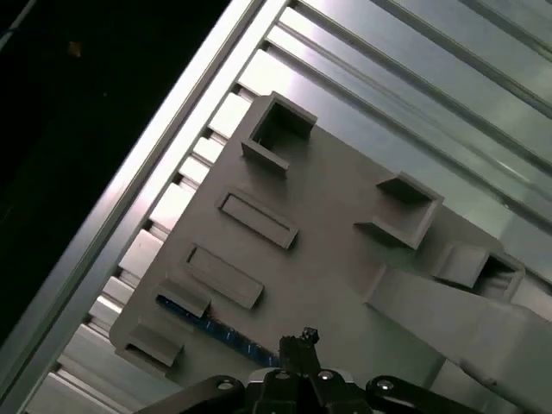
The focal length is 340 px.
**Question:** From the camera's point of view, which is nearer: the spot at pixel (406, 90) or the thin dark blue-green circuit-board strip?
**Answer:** I'd say the thin dark blue-green circuit-board strip.

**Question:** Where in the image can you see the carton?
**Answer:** I don't see any carton in this image.

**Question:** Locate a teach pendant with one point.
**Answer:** I can't tell, because I don't see any teach pendant.

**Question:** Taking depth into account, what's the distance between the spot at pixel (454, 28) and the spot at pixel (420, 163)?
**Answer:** Somewhere around 0.110 m.

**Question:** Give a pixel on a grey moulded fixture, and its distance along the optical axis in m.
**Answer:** (328, 250), 0.244 m

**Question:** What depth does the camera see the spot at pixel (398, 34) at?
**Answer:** It's roughly 0.261 m from the lens.

